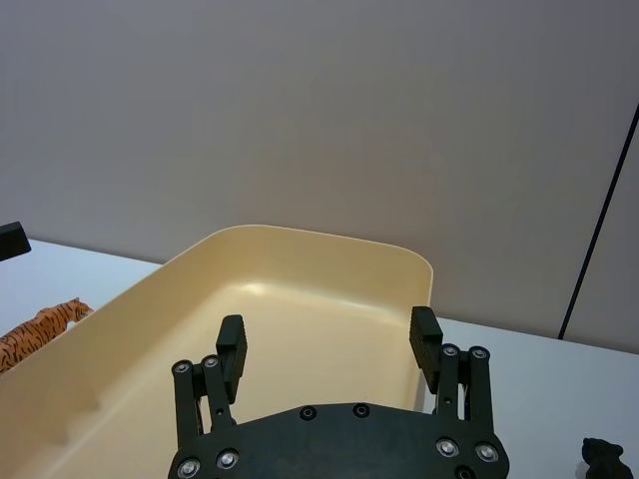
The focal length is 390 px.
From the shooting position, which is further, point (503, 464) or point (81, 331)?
point (81, 331)

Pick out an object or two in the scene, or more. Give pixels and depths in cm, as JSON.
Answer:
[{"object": "small black toy", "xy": [601, 459], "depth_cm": 25.0}]

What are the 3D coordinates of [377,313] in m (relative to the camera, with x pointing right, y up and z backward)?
(0.063, -0.084, -0.443)

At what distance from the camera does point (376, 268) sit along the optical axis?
43.4 centimetres

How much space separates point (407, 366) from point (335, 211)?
0.179 m

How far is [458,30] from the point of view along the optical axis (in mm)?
330

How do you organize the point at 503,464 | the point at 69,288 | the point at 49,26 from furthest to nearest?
the point at 69,288
the point at 49,26
the point at 503,464

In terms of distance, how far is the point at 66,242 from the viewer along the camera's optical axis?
1.834 feet

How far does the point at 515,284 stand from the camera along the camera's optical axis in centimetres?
41.8

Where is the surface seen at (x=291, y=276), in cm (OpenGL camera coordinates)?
(-3.7, -4.4, -47.0)

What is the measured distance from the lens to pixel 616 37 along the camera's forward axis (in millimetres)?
305

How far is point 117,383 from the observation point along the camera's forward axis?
0.333 metres

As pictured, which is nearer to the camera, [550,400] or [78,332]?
[78,332]

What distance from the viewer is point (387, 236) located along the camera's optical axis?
17.11 inches

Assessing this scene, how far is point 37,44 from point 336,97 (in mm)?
347

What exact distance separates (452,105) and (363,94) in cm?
8.3

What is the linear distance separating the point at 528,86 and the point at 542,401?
278mm

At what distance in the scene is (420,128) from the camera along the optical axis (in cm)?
37.5
